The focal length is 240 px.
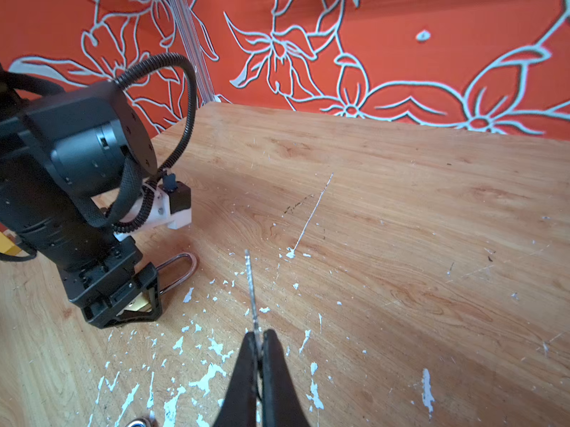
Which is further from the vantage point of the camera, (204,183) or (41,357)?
(204,183)

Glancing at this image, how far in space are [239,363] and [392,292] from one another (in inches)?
9.28

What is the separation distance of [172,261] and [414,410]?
306mm

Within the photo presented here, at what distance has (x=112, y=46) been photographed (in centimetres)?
55.3

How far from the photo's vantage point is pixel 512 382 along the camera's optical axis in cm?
21.3

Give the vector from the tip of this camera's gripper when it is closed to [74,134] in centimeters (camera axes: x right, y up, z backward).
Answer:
(-13.0, 9.7, -5.0)

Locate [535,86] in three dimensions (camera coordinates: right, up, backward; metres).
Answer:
(0.373, 0.179, -0.397)

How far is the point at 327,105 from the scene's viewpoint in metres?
0.600

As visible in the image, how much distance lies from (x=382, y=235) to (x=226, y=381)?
23.9 centimetres

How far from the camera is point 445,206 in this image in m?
0.342

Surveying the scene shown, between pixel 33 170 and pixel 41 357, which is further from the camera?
pixel 41 357

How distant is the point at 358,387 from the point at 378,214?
0.661 ft

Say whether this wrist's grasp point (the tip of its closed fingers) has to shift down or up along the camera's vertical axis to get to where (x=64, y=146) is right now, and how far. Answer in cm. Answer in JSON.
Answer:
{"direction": "up", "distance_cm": 9.0}

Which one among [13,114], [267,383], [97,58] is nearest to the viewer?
[267,383]

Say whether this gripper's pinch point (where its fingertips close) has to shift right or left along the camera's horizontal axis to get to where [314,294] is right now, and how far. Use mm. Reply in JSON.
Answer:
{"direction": "right", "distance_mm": 42}

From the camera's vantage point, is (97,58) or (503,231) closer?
(503,231)

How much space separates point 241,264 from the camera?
32.0 cm

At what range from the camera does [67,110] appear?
0.137m

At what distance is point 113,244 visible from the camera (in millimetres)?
223

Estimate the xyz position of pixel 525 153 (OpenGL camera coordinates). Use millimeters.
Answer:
(349, 83, -389)

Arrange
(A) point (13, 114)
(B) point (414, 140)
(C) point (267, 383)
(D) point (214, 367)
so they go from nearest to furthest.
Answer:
(C) point (267, 383) → (A) point (13, 114) → (D) point (214, 367) → (B) point (414, 140)

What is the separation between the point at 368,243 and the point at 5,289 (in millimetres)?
559

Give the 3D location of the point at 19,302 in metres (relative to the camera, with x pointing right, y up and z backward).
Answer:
(-0.400, -0.126, -0.322)

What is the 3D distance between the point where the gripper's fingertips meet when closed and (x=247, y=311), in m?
0.191

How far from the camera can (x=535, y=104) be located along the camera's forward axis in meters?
0.409

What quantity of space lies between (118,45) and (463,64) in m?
0.757

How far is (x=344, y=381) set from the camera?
222 millimetres
